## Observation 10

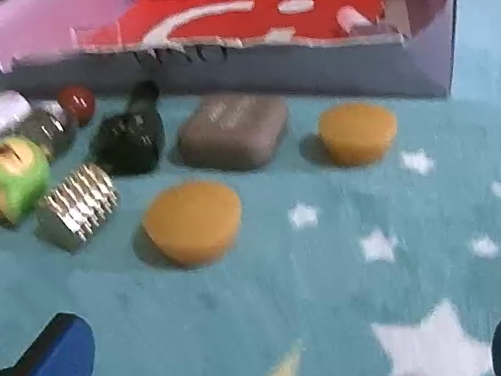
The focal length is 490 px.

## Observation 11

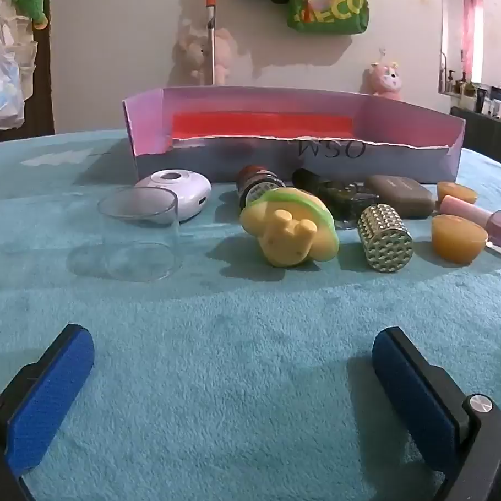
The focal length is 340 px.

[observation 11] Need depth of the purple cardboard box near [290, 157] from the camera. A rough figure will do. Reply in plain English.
The purple cardboard box near [290, 157] lies at roughly 10in from the camera.

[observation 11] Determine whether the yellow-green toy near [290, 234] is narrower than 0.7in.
No

